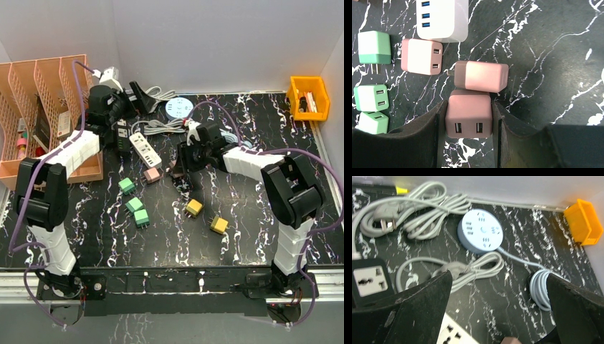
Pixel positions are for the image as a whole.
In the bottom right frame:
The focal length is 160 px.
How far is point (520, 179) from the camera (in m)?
0.44
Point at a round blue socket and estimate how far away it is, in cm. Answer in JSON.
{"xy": [480, 231], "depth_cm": 36.9}
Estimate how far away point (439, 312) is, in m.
0.12
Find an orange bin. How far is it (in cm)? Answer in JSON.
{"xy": [585, 222], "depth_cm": 61.3}
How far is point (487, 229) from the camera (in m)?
0.38
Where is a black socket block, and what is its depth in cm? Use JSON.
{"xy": [369, 281], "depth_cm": 20.9}
